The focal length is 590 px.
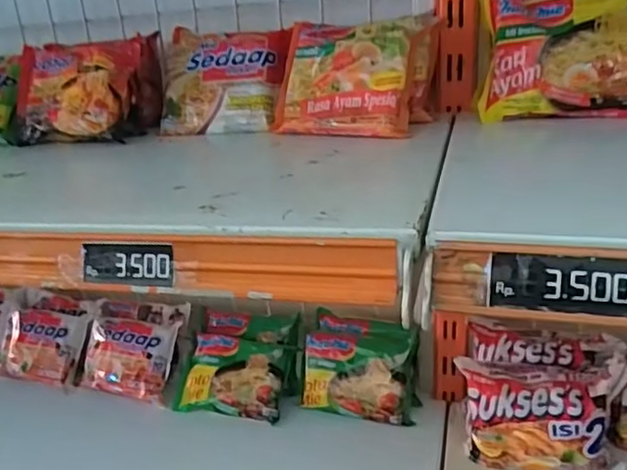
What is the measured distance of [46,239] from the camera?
365mm

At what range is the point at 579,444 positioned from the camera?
59.9 cm

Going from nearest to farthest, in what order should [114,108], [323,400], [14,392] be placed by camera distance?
[114,108] < [323,400] < [14,392]

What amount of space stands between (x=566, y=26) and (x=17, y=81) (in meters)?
0.593

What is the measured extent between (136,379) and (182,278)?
1.621 feet

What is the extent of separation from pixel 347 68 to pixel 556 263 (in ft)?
1.067

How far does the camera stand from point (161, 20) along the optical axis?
700 millimetres

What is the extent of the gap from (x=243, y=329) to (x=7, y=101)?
16.27 inches

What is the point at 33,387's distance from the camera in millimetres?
821

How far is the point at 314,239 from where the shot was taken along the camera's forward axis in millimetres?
319

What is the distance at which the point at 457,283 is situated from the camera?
303 mm

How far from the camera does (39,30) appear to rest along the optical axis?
0.755 metres

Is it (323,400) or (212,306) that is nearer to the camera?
(323,400)

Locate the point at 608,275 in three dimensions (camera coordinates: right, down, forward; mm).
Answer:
(135, 18, 281)

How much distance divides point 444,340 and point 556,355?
12.2 centimetres

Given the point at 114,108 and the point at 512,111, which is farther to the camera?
the point at 114,108

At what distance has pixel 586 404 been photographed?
59.7cm

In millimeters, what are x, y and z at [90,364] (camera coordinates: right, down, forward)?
(-311, 181, 809)

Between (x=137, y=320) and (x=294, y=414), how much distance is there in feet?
0.854

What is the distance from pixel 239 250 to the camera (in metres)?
0.335

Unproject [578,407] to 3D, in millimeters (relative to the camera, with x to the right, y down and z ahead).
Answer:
(257, 168, 597)

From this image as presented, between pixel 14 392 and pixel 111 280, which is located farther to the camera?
pixel 14 392

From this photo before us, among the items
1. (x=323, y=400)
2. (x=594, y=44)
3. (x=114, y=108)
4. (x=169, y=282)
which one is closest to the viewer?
(x=169, y=282)
